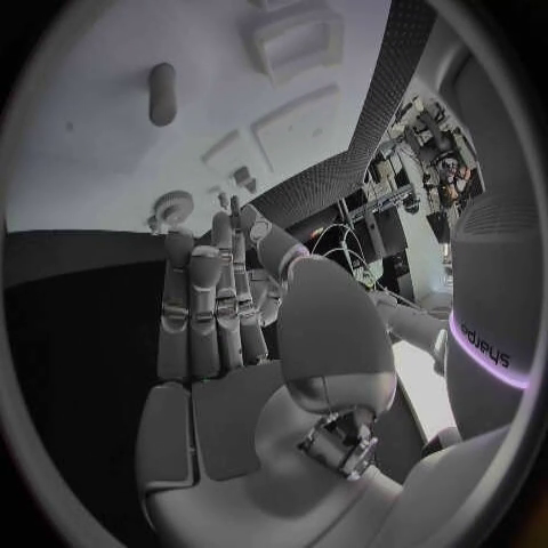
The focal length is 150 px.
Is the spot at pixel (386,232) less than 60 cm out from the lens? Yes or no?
no

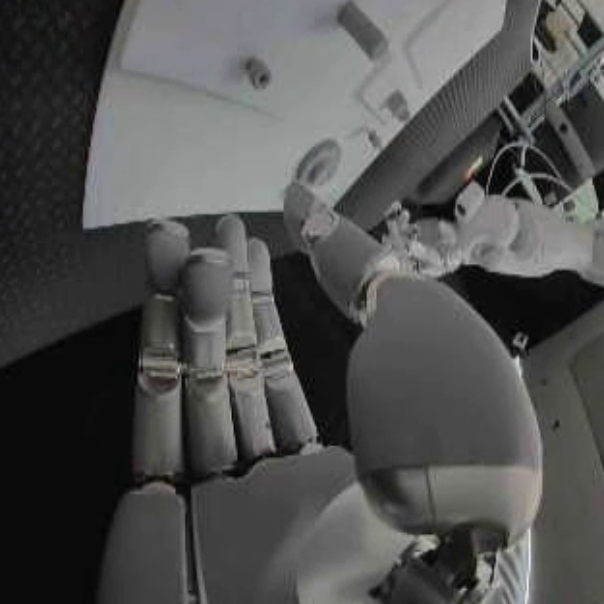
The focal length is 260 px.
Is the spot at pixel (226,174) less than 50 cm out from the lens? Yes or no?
yes

